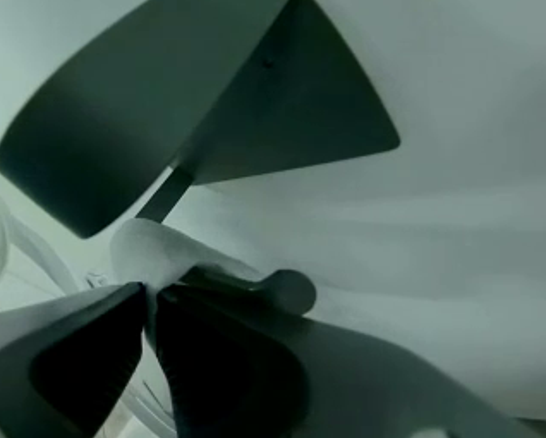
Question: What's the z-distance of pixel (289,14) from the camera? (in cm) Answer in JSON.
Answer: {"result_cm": 8.2}

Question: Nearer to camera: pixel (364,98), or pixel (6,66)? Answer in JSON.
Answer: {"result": "pixel (364,98)"}

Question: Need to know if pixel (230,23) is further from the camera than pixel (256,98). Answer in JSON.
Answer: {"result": false}

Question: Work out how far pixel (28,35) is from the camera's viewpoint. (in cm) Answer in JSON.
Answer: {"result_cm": 11.5}

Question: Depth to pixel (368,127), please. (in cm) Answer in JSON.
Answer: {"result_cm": 12.2}

